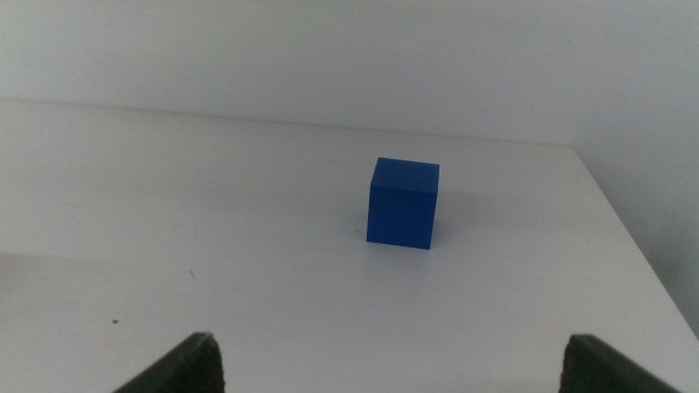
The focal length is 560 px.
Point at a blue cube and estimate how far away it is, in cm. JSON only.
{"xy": [405, 180], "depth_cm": 42.9}
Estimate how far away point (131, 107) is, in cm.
65.5
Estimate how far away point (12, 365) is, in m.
0.31
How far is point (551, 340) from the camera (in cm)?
35.4
